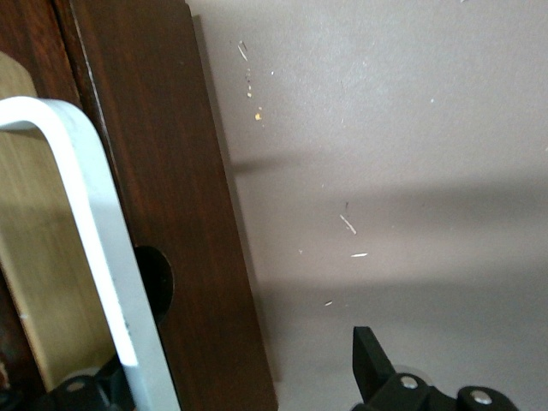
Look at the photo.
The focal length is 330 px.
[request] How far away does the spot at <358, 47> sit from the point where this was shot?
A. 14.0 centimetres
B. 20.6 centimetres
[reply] B.
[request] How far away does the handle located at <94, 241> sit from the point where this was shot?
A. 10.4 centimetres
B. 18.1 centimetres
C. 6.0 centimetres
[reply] A.
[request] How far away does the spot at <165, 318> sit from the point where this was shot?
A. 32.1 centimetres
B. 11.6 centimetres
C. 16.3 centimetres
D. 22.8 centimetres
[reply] C.
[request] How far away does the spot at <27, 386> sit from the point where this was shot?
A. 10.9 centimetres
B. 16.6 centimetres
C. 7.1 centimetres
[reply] A.
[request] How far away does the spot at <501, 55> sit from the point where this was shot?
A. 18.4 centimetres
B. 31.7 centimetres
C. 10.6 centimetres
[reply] A.
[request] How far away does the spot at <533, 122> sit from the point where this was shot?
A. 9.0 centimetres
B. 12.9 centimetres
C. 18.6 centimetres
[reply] C.
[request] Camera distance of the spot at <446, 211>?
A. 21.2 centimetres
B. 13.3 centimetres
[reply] A.
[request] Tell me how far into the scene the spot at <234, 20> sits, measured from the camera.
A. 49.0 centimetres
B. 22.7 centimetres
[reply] B.
